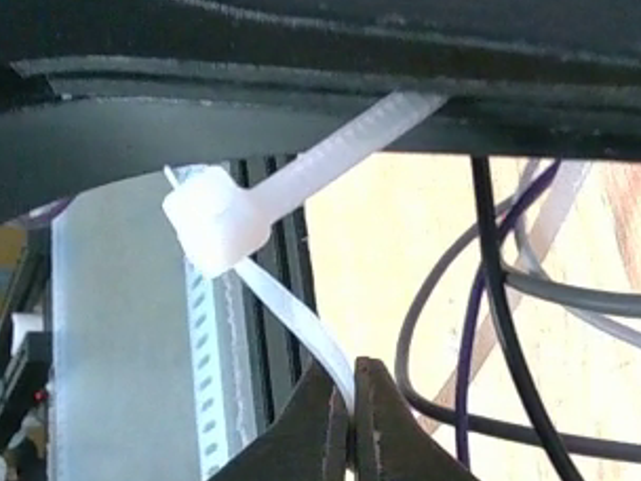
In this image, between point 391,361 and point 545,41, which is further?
point 391,361

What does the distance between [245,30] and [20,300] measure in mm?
902

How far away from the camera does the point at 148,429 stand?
49.6 centimetres

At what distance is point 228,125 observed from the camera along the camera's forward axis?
99 mm

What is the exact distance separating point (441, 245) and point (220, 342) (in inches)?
6.90

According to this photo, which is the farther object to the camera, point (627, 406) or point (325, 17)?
point (627, 406)

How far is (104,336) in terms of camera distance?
61.5cm

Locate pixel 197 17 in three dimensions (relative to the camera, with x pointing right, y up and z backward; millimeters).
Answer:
(-12, 22, -83)

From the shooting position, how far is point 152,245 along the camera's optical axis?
0.518 meters

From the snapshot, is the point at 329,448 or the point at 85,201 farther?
the point at 85,201

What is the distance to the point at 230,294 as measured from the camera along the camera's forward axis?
390 mm

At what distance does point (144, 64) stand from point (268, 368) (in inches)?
10.91

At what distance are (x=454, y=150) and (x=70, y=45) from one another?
0.044 m

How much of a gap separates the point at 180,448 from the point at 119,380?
0.466 feet

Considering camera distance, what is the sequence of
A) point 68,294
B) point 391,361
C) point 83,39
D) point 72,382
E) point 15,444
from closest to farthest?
point 83,39, point 391,361, point 72,382, point 68,294, point 15,444

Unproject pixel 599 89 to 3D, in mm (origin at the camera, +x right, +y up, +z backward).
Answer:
(24, 13, -70)

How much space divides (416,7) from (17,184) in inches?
2.75

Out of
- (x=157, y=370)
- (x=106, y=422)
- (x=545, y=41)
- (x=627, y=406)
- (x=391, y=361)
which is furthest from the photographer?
(x=106, y=422)

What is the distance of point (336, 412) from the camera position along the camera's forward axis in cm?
11.6

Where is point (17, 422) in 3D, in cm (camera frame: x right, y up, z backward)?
(-35.5, -21.5, -98.7)

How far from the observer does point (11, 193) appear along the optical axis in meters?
0.122

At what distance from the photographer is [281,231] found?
35.8 cm

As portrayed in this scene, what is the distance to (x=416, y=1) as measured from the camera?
0.075 meters
